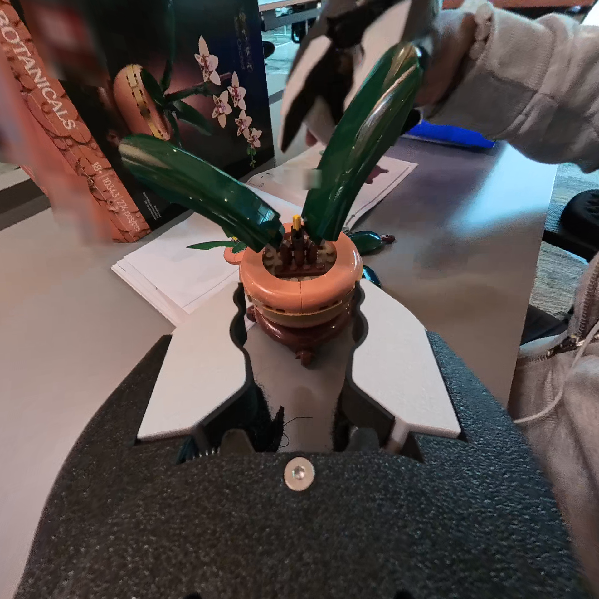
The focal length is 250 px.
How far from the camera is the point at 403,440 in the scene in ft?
0.205

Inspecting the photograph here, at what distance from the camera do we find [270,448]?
6.30 inches

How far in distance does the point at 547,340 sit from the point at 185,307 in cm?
33.7

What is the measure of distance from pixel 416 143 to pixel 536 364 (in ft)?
1.262

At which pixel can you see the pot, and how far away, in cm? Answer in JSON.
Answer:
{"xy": [299, 285], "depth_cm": 14.5}

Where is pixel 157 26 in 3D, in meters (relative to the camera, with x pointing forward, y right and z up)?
(0.226, -0.128, 0.246)

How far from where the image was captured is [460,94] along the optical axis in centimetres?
23.0

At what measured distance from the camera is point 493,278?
235 mm

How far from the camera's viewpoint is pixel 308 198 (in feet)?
0.461

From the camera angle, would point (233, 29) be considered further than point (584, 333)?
Yes

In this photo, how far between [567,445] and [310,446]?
0.156 metres

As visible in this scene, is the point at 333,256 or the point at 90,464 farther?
the point at 333,256

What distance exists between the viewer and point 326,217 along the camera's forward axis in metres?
0.131

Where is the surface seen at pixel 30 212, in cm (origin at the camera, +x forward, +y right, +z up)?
(35.2, -37.7, 12.2)

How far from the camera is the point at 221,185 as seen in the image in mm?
126

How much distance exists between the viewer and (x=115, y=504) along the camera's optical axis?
0.049 metres

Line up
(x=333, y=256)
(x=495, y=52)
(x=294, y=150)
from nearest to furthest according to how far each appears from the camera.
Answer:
(x=333, y=256) → (x=495, y=52) → (x=294, y=150)

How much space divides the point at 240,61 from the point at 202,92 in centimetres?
6.7
